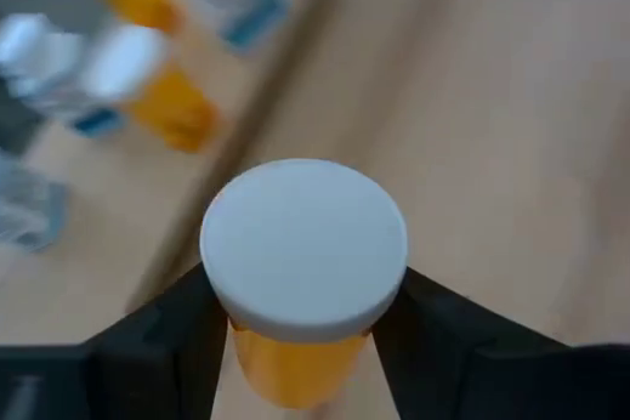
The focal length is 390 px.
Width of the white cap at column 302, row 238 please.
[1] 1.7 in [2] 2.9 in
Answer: 1
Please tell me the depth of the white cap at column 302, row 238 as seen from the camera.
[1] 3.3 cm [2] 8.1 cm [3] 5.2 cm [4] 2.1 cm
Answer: 2
